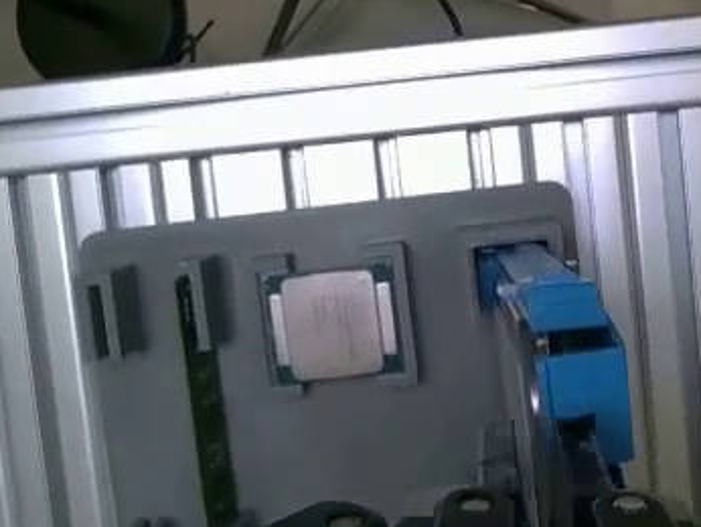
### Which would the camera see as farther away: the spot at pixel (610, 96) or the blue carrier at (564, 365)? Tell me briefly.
The spot at pixel (610, 96), I'd say.

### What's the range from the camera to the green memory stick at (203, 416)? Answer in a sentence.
That's 33.8 cm.

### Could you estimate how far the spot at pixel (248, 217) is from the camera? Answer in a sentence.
The camera is 34.2 cm from the spot at pixel (248, 217).

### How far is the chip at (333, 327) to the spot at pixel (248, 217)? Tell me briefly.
Just about 5.9 cm.

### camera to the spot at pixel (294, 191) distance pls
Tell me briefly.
Maybe 34.8 cm.

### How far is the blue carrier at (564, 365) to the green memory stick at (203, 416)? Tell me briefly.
Roughly 20.4 cm.

